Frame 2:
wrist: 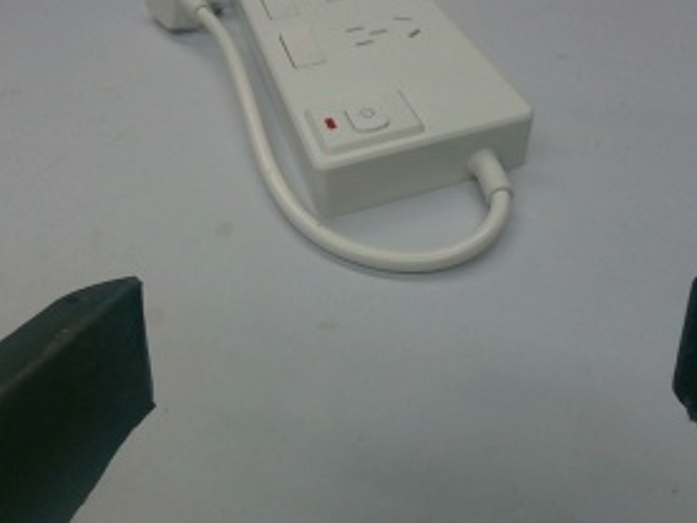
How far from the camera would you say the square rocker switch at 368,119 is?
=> 19.8 cm
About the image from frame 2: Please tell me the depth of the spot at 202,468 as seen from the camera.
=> 14.8 cm
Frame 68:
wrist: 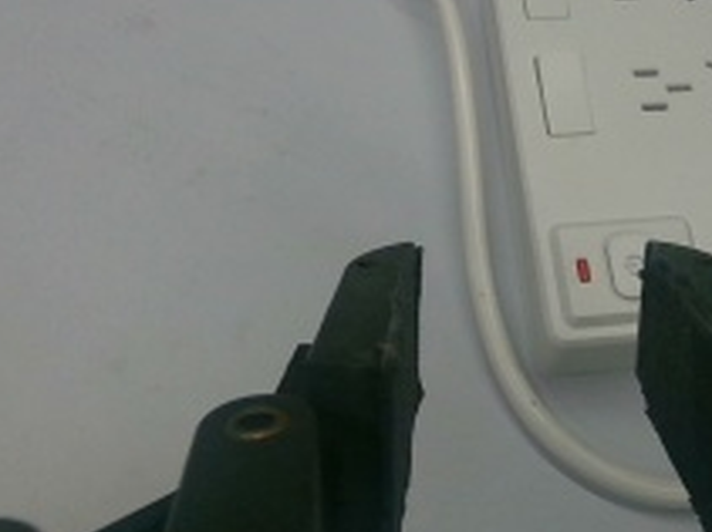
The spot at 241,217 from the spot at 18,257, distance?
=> 6.5 cm
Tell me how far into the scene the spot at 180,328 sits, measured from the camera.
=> 21.7 cm
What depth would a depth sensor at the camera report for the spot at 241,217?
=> 23.1 cm
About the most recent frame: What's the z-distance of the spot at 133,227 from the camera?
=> 23.3 cm
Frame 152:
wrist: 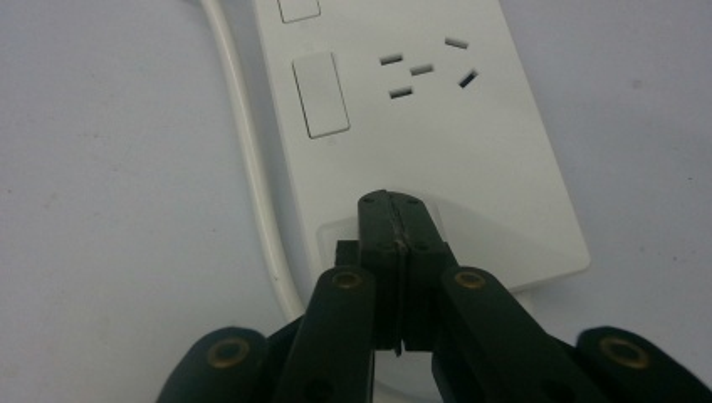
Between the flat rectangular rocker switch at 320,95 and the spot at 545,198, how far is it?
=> 7.9 cm
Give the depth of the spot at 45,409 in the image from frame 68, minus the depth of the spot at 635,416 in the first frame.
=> 6.0 cm
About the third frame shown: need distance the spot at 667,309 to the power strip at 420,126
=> 11.0 cm
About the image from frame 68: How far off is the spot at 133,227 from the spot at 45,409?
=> 5.7 cm
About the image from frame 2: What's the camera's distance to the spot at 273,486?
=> 14.4 cm
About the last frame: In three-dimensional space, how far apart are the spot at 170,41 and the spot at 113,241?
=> 8.7 cm
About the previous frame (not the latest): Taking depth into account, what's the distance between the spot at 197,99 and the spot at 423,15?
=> 8.4 cm
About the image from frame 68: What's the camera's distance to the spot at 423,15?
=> 26.0 cm
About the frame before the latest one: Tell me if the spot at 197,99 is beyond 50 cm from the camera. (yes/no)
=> No
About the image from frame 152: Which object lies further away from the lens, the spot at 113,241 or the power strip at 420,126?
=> The spot at 113,241
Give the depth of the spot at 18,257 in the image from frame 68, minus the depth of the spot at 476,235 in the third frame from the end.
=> 4.5 cm
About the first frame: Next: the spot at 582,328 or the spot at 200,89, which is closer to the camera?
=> The spot at 582,328
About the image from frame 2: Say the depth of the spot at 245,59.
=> 27.8 cm
